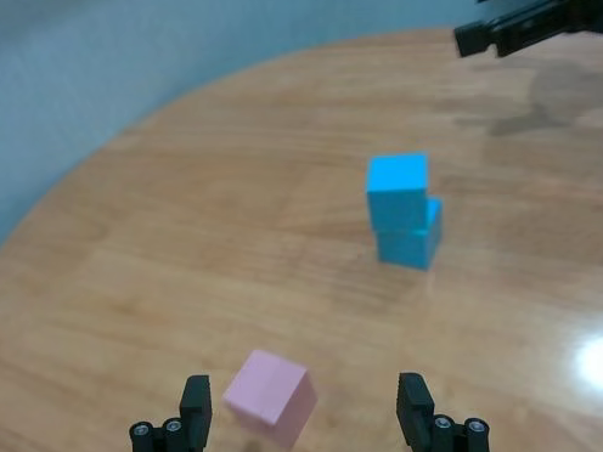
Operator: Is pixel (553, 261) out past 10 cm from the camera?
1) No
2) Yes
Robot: 2)
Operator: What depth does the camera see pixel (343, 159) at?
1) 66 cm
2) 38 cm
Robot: 2)
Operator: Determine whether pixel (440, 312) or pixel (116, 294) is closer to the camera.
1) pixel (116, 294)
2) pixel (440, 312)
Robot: 2)
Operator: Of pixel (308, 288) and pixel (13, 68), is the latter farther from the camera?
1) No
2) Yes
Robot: 2)
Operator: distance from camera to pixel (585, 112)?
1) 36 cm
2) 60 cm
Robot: 1)
